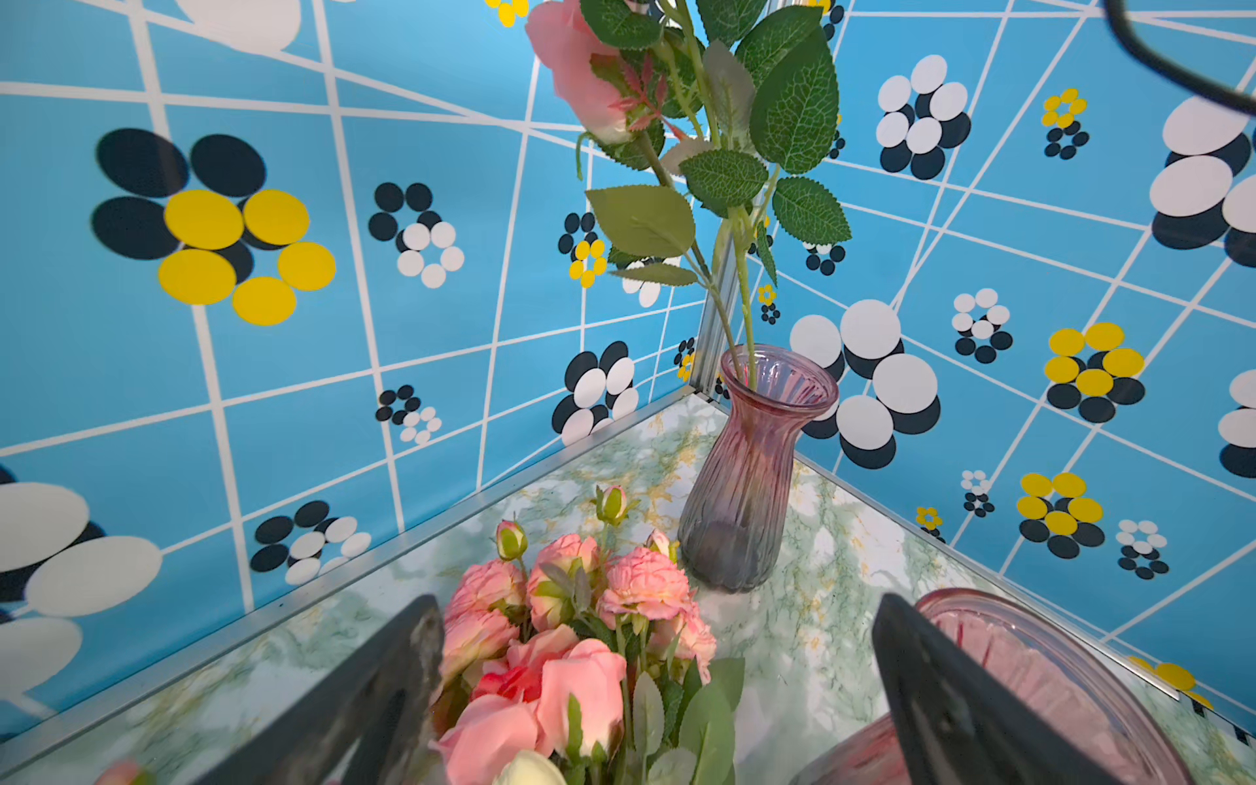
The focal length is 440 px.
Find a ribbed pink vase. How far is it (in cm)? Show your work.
Location: (739, 497)
Opposite edges: (726, 589), (786, 350)
Apparent span = √((786 − 726)² + (589 − 350)²) = 246 px
Real span ≈ 22.7 cm
Depth = focal length × real span / apparent span = 440 × 22.7 / 246 = 40.6 cm
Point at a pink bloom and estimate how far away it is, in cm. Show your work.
Location: (591, 672)
Opposite edges: (541, 693), (622, 700)
Apparent span = √((622 − 541)² + (700 − 693)²) = 81 px
Real span ≈ 5.0 cm
Depth = focal length × real span / apparent span = 440 × 5.0 / 81 = 27.2 cm
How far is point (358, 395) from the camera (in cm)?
38.8
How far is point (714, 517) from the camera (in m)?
0.41
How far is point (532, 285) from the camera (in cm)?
47.9
